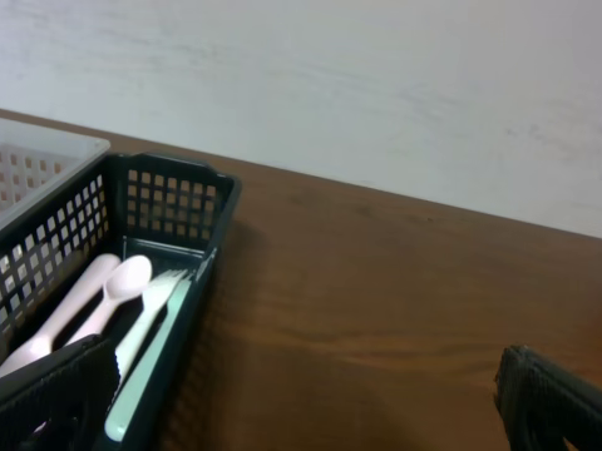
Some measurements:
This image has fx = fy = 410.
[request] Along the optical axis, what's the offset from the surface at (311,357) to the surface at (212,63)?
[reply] around 22.4cm
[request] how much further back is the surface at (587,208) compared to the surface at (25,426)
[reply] around 55.5cm
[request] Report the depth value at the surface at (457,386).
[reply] around 32.0cm
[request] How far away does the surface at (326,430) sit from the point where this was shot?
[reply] around 26.7cm
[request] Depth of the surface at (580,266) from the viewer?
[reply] around 54.3cm
